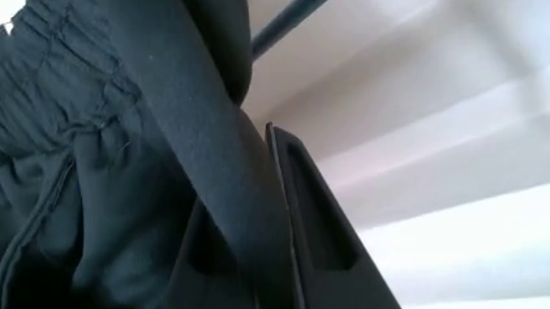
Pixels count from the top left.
- the spot at pixel <378, 103> depth estimate: 70.4 cm
- the spot at pixel <520, 240> depth estimate: 65.8 cm
- the spot at pixel <382, 215> depth estimate: 79.5 cm
- the spot at pixel <430, 91> depth estimate: 64.2 cm
- the spot at pixel <405, 222> depth estimate: 77.0 cm
- the spot at pixel <405, 257> depth estimate: 80.4 cm
- the spot at pixel <476, 171> depth (from camera): 65.0 cm
- true distance the spot at pixel <520, 240> to the spot at pixel <405, 222>: 17.2 cm
